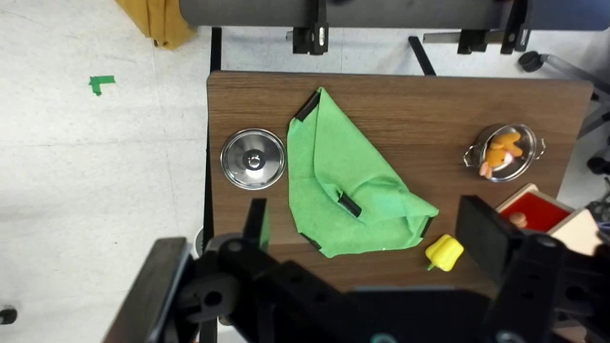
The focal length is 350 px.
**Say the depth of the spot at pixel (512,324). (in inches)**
Around 3 inches.

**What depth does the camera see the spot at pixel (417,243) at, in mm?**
Around 622 millimetres.

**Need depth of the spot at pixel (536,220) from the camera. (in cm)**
Around 57 centimetres.

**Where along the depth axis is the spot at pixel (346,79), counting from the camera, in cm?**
Around 51 centimetres.

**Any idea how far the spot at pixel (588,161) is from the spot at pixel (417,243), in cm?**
Around 144 centimetres.

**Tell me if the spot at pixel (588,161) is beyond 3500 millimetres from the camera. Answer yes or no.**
No.

